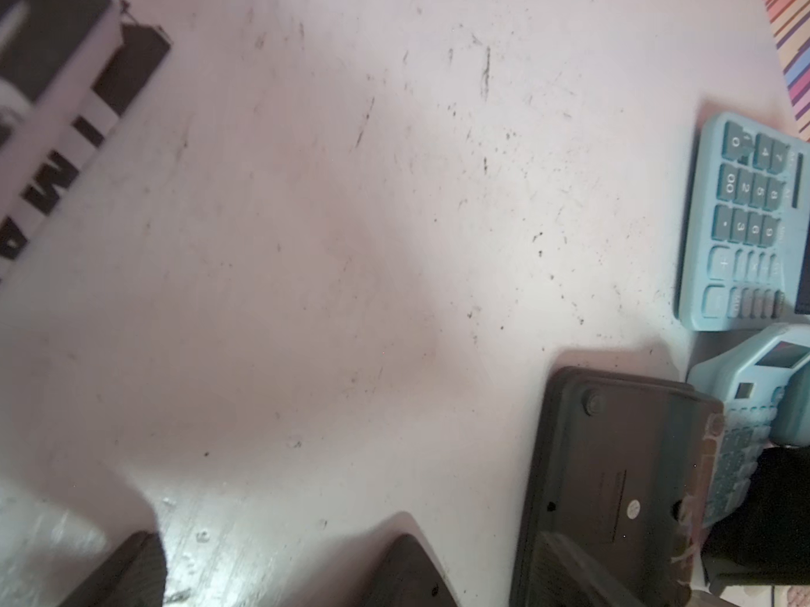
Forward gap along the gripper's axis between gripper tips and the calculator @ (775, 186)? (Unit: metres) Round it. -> Measured along the approach axis, the fingertips are short of the calculator @ (775, 186) by 0.20 m.
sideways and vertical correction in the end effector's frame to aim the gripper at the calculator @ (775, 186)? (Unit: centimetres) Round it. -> In gripper coordinates, pointing the fingers straight at the calculator @ (775, 186) calls for a shift of 26 cm right and 6 cm up.
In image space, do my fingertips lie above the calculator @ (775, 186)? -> No.
